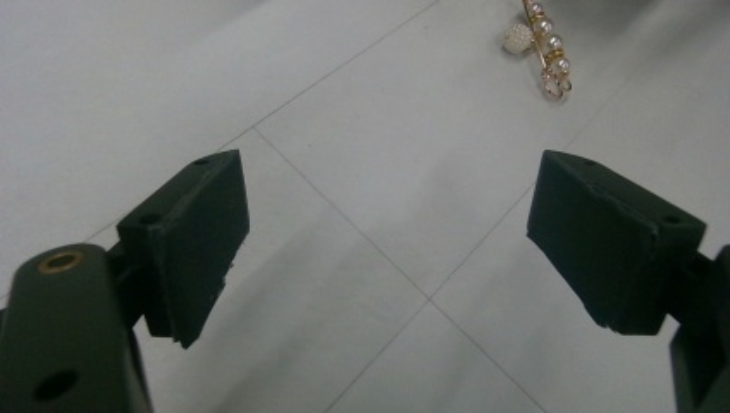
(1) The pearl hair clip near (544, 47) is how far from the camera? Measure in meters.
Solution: Roughly 0.165 meters from the viewpoint.
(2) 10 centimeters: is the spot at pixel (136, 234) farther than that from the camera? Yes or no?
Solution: No.
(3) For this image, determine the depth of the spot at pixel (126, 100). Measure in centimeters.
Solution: Roughly 14.7 centimeters from the viewpoint.
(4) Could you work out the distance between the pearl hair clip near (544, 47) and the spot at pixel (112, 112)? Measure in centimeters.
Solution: Best guess: 18.3 centimeters.
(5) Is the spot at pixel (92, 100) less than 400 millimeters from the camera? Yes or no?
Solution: Yes.
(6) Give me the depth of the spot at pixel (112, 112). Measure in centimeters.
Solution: The depth is 14.5 centimeters.
